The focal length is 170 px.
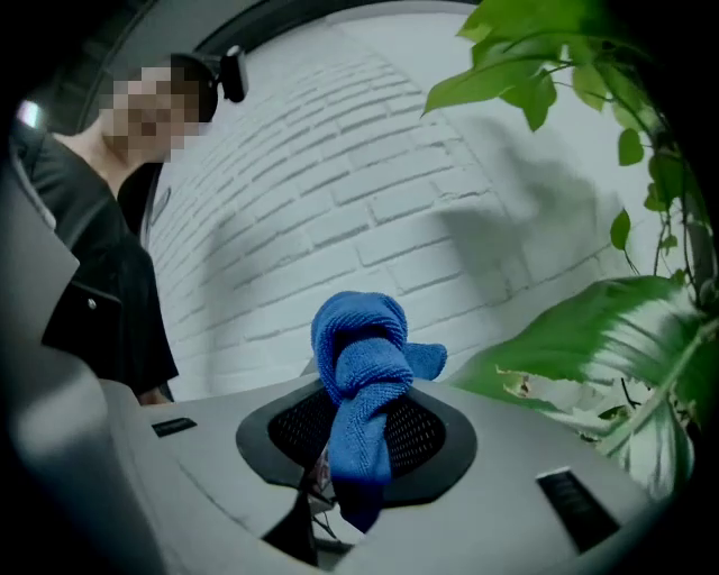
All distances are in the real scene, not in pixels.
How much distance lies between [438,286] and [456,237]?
98 mm

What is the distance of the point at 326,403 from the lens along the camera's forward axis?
83 mm

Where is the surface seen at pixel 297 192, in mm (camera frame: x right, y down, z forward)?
(-147, -217, 350)

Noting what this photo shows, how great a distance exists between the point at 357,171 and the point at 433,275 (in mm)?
265

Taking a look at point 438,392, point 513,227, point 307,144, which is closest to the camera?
point 438,392

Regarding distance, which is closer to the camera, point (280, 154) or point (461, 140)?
point (461, 140)

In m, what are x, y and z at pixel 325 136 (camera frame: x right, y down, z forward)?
(-0.089, -0.374, 0.338)

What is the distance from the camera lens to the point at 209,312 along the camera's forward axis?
413 mm

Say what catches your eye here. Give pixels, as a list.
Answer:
- torn leaf (585,337)

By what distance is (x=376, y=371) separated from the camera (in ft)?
0.231

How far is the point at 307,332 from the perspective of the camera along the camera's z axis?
1.117ft

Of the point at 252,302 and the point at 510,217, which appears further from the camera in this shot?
the point at 252,302

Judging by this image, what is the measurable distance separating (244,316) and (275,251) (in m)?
0.187

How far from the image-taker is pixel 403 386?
0.071 m

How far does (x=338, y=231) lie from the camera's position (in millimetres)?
328

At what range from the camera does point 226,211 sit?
40.2 cm

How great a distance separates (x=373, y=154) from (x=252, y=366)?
1.926 ft

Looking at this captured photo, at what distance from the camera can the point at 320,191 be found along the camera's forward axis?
0.338 meters
